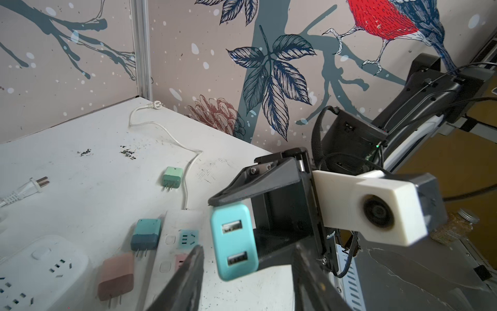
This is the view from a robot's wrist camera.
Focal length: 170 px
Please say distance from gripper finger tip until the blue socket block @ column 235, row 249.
About 0.5 in.
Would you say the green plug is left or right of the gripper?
Left.
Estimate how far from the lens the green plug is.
About 16.6 in.
